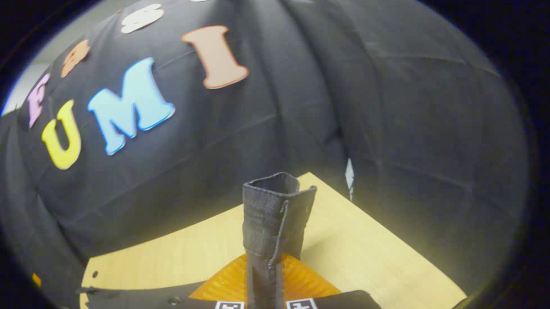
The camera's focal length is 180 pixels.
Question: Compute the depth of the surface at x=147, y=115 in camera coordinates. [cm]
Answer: Depth: 50.5 centimeters.

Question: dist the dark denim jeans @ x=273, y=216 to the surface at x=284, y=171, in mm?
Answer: My estimate is 617 millimeters.

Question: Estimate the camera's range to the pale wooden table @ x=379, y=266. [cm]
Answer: 22.2 centimeters from the camera.

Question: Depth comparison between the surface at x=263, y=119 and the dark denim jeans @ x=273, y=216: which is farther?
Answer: That would be the surface at x=263, y=119.

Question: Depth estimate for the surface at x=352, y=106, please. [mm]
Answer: Close to 590 millimeters.

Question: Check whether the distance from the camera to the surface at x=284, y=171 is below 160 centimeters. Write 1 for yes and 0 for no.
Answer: 1

